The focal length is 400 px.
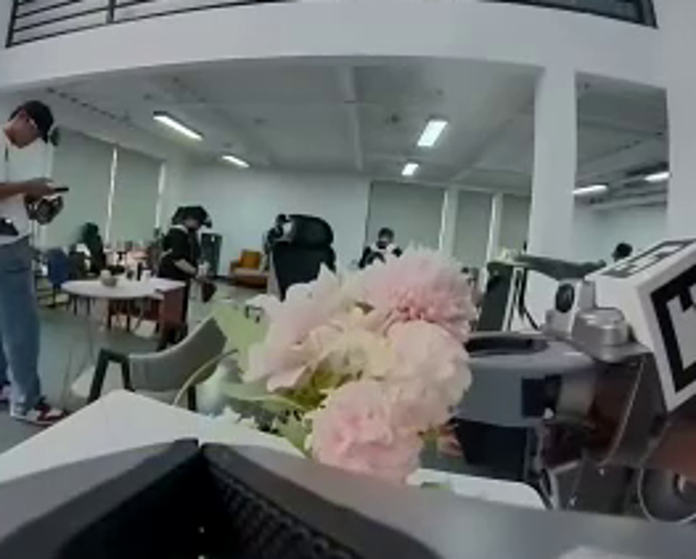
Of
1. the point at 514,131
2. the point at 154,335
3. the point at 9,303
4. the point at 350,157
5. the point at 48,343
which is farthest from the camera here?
the point at 350,157

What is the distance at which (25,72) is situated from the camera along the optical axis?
2.868 metres

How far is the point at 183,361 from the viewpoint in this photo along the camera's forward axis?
1146 mm

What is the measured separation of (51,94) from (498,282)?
5250 millimetres

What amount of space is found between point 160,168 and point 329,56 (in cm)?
406.0

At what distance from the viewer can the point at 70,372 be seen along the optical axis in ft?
7.229

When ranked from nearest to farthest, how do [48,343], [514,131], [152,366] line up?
[152,366] → [48,343] → [514,131]

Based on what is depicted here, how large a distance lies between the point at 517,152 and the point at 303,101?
9.258ft

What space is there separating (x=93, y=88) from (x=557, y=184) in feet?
15.539

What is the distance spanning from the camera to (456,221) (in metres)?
6.115

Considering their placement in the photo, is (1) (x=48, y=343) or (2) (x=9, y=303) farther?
(1) (x=48, y=343)

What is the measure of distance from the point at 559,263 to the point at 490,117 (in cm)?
275.1

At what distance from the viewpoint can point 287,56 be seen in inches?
108.71

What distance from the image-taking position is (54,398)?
179.9 centimetres

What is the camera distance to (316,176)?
19.465 feet

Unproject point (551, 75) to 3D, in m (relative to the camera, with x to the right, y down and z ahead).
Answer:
(1.489, -1.340, 2.674)

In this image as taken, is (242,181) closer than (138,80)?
No

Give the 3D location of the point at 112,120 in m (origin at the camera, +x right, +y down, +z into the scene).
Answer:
(-3.261, -2.348, 4.796)

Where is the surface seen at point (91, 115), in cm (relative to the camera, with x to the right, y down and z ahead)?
(-342.1, -234.0, 447.6)

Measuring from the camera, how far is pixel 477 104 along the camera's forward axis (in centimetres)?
393.6

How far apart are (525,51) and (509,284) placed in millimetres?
1696

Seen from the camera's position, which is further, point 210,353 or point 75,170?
point 75,170

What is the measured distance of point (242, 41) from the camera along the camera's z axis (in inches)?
108.14
